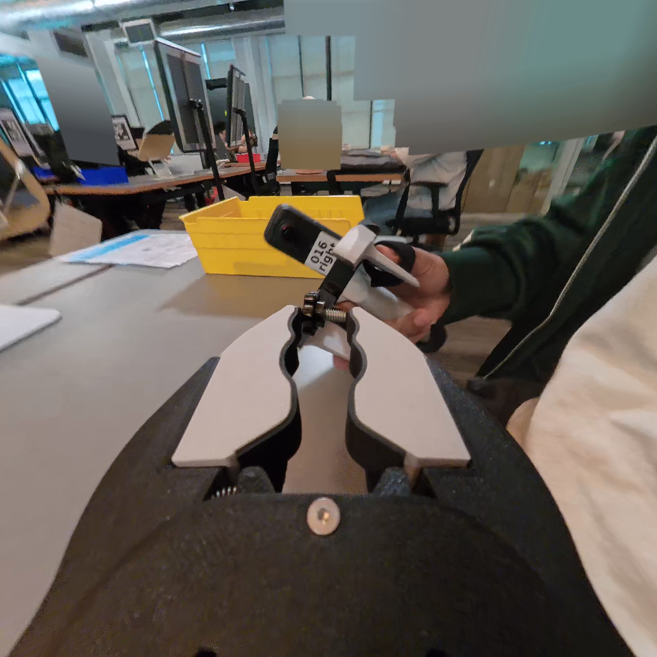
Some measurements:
The scene depth at the spot at column 174, row 351 is 319mm.
The spot at column 435, row 385 has a depth from the camera of 82mm.
Measured from the camera, the spot at column 3, row 265 is 2717mm away.
The spot at column 402, row 502 has a depth from the camera of 52mm.
The scene depth at the spot at column 606, row 357 is 218mm.
The distance from the camera to the spot at column 54, row 421 is 239mm.
